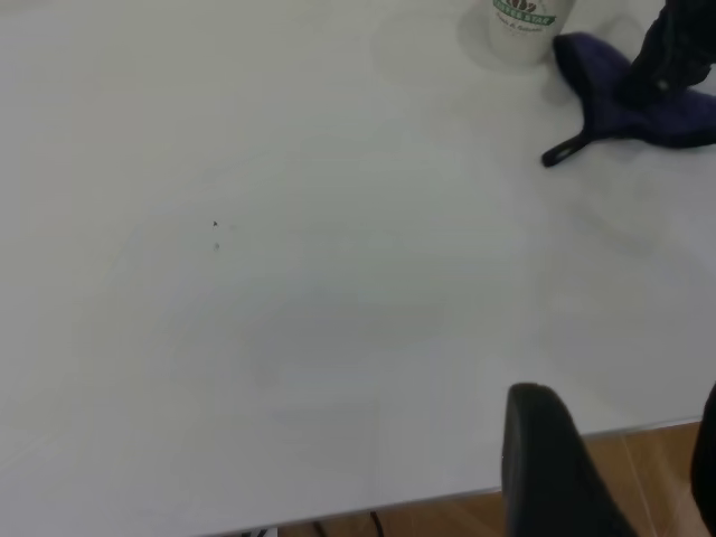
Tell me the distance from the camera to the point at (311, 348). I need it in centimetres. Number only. 50.3
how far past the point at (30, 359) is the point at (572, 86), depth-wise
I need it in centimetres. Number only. 9.9
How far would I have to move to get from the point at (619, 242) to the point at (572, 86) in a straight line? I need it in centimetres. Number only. 15.7
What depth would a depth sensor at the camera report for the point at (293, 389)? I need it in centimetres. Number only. 49.0
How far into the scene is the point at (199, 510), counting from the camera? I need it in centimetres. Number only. 45.5
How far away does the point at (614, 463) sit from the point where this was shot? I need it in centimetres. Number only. 132.1
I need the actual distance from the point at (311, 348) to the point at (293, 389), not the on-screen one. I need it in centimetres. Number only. 3.3
